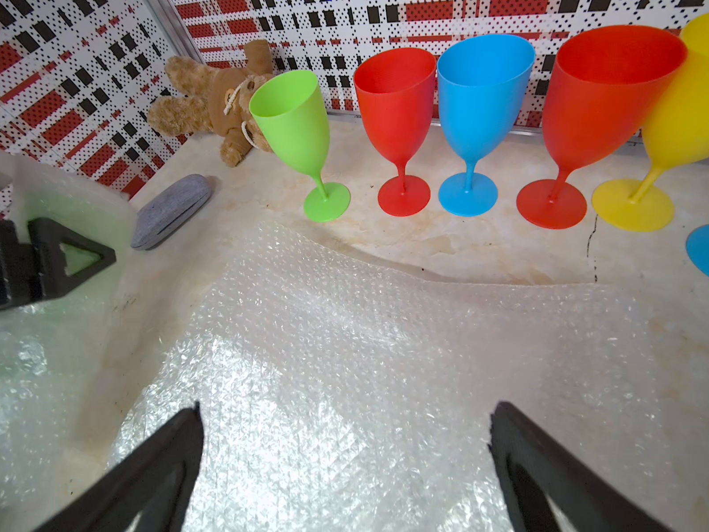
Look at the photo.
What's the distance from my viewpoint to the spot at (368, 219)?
43.4 centimeters.
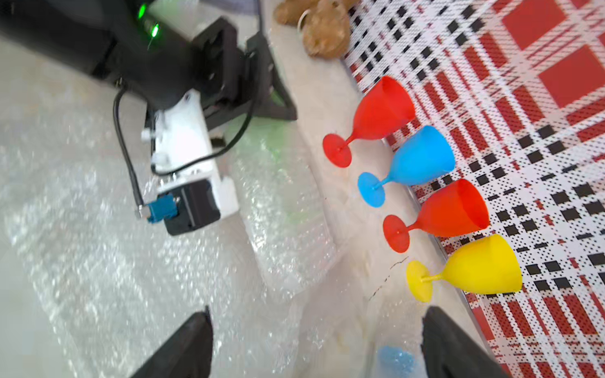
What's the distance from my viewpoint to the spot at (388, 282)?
50.8 centimeters.
